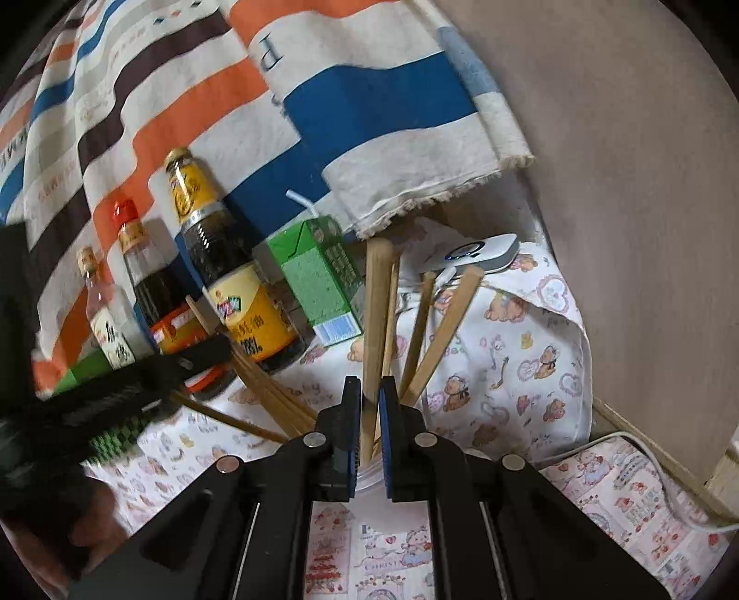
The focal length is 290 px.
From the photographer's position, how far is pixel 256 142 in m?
0.236

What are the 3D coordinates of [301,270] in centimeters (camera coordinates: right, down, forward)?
(-5.6, -3.3, 22.7)

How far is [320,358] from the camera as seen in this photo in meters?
0.238

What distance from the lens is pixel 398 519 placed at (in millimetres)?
185

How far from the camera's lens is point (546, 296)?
7.99 inches

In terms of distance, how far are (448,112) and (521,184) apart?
92 mm

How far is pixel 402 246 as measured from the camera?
12.52 inches

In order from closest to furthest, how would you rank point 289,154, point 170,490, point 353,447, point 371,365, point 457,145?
point 353,447 → point 371,365 → point 457,145 → point 289,154 → point 170,490

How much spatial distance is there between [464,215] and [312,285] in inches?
7.89

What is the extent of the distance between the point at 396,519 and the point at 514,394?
0.547 feet

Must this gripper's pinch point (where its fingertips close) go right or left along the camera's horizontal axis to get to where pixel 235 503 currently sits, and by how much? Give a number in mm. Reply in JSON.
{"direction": "left", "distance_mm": 34}

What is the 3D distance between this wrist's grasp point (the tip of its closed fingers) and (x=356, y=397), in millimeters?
29

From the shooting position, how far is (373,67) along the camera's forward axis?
15.5cm

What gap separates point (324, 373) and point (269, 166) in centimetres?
20.9

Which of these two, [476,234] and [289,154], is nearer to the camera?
[289,154]

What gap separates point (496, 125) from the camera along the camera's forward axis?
0.155 metres

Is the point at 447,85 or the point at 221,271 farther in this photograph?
the point at 221,271

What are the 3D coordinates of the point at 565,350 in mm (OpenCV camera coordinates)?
(205, 41, 245)

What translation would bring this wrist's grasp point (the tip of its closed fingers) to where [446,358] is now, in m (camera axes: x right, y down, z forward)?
(0.067, 0.006, 0.112)

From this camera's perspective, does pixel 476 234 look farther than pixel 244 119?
Yes

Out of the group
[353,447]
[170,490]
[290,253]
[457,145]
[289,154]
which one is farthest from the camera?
[170,490]

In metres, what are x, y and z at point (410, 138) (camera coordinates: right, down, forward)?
(0.027, -0.114, 0.161)

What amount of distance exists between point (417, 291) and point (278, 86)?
20.9cm

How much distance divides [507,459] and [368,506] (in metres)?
0.153

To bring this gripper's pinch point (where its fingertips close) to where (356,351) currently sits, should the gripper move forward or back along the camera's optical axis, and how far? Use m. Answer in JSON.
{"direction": "forward", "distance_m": 0.104}

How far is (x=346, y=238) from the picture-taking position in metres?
0.286

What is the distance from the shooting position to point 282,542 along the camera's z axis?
0.041 meters
